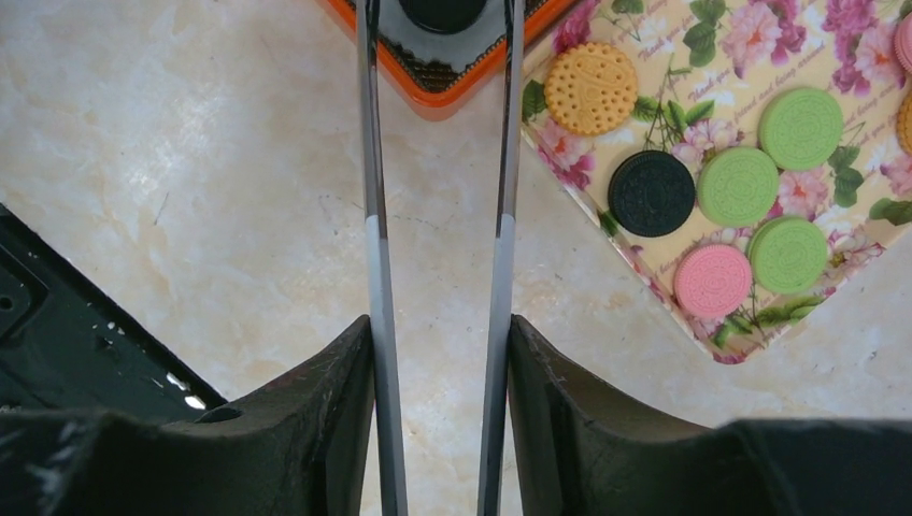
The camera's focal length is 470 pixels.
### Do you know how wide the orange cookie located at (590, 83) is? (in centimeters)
Roughly 4.9 centimetres.

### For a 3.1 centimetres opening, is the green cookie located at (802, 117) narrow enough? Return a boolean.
false

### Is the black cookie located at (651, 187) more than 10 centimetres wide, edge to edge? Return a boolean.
false

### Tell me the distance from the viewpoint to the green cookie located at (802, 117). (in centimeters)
That's 24.9 centimetres.

